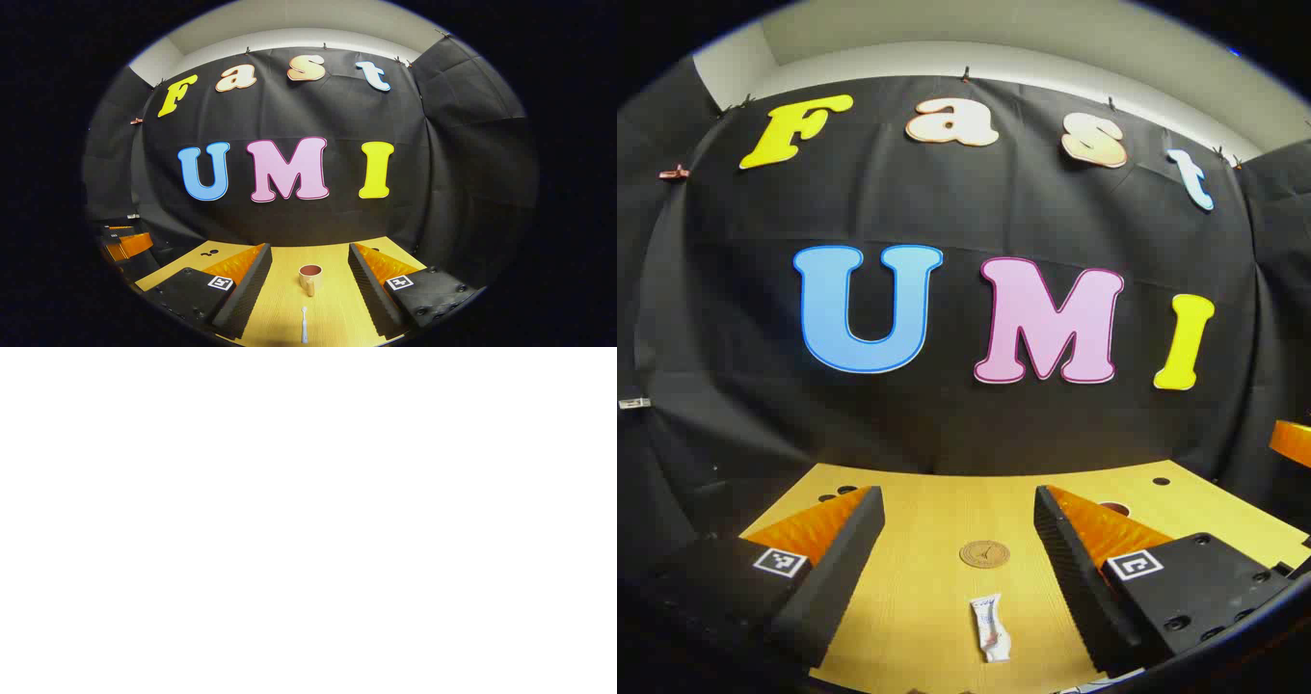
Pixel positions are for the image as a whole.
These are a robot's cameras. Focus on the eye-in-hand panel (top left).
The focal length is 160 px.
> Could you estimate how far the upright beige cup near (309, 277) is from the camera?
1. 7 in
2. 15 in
2
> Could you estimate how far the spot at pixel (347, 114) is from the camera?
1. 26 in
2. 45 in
1
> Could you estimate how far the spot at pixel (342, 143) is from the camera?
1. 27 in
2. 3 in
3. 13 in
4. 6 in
1
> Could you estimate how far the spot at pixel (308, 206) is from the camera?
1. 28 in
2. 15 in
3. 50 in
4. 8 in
1
